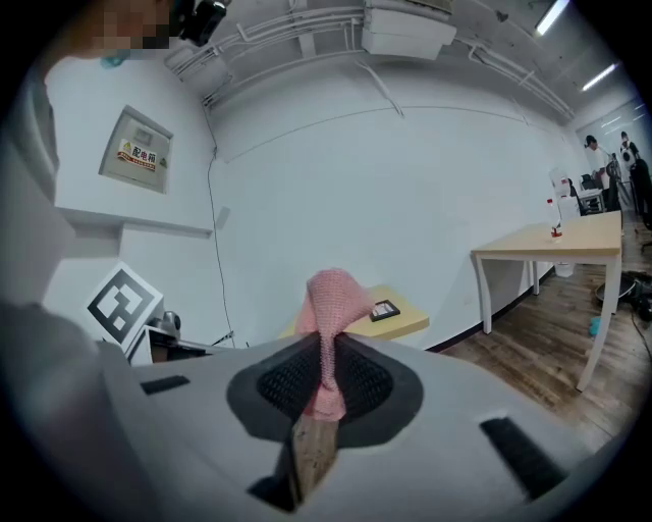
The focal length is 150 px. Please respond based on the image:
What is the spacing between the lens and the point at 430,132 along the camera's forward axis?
96.1 centimetres

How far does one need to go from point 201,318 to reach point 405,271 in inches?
56.11

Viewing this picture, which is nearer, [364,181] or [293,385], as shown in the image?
[293,385]

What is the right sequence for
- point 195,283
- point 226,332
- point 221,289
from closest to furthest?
point 195,283, point 226,332, point 221,289

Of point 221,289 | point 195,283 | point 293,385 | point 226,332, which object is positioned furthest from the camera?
point 221,289

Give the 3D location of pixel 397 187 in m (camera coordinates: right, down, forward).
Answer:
(0.518, -0.515, 1.010)

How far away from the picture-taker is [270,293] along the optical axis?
1.10m

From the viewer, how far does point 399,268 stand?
3.335 feet

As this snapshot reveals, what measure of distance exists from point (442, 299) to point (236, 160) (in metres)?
2.07

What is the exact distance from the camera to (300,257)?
108.5 cm

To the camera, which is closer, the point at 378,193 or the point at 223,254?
the point at 378,193

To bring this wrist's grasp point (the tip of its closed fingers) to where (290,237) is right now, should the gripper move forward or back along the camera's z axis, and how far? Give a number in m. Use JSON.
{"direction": "forward", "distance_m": 0.986}

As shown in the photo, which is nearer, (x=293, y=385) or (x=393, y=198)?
(x=293, y=385)

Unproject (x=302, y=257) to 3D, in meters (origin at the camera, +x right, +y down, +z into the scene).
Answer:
(-0.177, 0.000, 1.084)

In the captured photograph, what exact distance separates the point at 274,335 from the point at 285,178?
122.5 centimetres

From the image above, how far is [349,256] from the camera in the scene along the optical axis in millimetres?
1052

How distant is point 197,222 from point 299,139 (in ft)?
3.40

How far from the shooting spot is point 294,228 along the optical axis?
3.576 feet

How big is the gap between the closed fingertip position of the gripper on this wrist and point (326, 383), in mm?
44

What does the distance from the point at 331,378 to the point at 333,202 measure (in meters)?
1.08

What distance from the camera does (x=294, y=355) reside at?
2.81 inches

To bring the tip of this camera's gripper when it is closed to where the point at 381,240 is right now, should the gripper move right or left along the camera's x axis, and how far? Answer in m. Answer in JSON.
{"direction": "right", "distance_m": 0.386}

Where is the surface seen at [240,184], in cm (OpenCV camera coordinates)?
(-73.1, -62.5, 113.7)

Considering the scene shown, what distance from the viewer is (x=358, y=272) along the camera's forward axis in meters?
1.05

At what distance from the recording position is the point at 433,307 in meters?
0.99

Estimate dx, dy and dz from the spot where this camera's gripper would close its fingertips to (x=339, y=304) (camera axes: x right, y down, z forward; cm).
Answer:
(1.6, -2.0, 0.0)

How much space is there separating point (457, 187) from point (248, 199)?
5.601 feet
